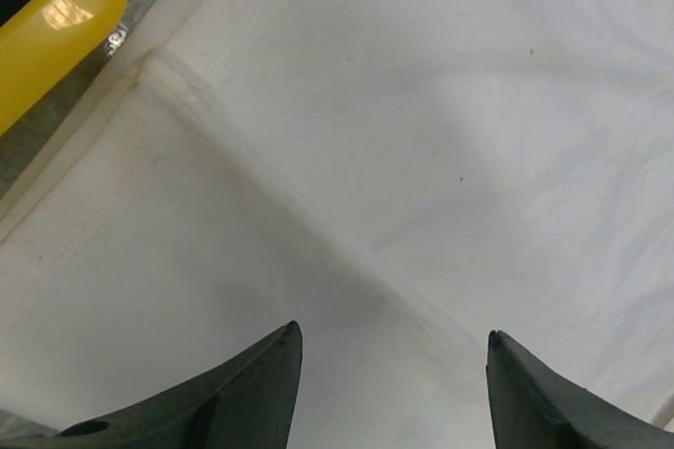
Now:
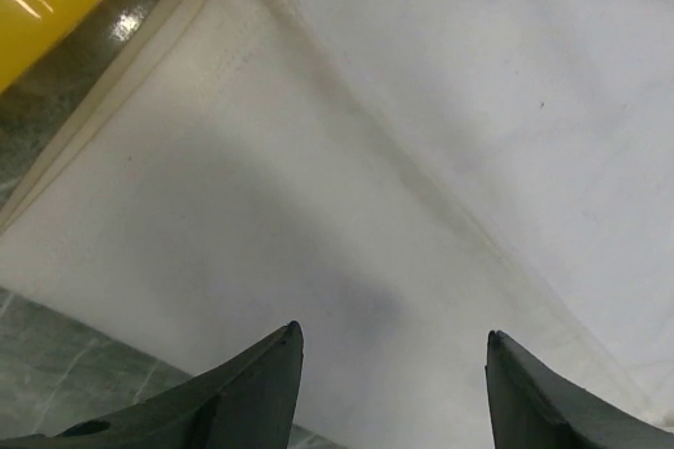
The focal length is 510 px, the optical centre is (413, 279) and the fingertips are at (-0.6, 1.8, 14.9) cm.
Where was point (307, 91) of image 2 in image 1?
[216, 186]
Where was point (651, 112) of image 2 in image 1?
[574, 177]
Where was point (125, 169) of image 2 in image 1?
[39, 265]
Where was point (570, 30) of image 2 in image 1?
[487, 110]
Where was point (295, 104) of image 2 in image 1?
[206, 198]
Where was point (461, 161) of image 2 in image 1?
[380, 237]
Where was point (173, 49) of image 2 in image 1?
[85, 155]
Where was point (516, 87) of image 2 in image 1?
[434, 165]
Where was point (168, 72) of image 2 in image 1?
[79, 175]
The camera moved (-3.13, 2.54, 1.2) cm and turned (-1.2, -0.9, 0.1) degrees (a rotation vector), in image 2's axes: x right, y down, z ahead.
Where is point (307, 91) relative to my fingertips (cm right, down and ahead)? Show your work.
In image 1: (216, 186)
Lens distortion: small
Without the rotation = (216, 186) rotated by (1.2, 0.9, -0.1) degrees = (224, 176)
Parallax in y = 176 − 91 = 85 px
Pixels from centre = 176 − 279 = -103 px
Depth = (focal length × move down − pixels from centre × move ahead) ÷ parallax = (510 × 2.54 − (-103) × 1.2) ÷ 85 = (1295.4 − (-123.6)) ÷ 85 = 1419 ÷ 85 = 16.7 cm
Right of the camera = (x − centre x) × depth ÷ focal length = (307 − 413) × 16.7 ÷ 510 = -3.5 cm
Down from the camera = (y − centre y) × depth ÷ focal length = (91 − 279) × 16.7 ÷ 510 = -6.2 cm
From the fingertips = (right, down, depth) − fingertips = (-3.5, -6.2, 16.7) − (-0.6, 1.8, 14.9) = (-2.9, -8.0, 1.8) cm
Between the fingers? no
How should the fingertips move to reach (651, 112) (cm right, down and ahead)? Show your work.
In image 1: (574, 177)
Lens distortion: small
Without the rotation = (574, 177) rotated by (1.2, 0.9, -0.1) degrees = (583, 165)
Parallax in x = 583 − 651 = -68 px
Pixels from centre = 583 − 413 = 170 px
Depth = (focal length × move right − pixels from centre × move ahead) ÷ parallax = (510 × (-3.13) − 170 × 1.2) ÷ (-68) = (-1596.3 − 204) ÷ (-68) = -1800.3 ÷ (-68) = 26.5 cm
Right of the camera ≈ 12.5 cm
Down from the camera ≈ -8.8 cm
From the fingertips = (right, down, depth) − fingertips = (12.5, -8.8, 26.5) − (-0.6, 1.8, 14.9) = (13.1, -10.6, 11.6) cm
Between the fingers? no
